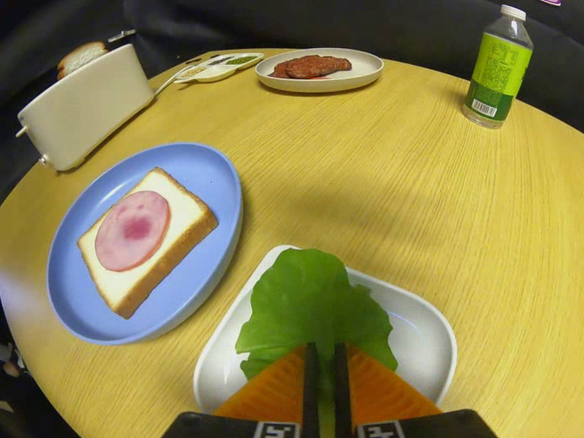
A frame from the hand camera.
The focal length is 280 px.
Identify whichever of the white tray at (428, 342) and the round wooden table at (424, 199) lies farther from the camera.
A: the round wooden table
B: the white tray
A
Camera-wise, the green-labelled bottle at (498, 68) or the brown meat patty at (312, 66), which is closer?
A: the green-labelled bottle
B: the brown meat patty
A
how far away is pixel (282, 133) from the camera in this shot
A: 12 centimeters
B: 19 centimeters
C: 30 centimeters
C
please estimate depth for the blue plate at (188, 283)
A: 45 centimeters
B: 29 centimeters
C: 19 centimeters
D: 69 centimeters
C
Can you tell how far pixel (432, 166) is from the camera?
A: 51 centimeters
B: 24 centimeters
B
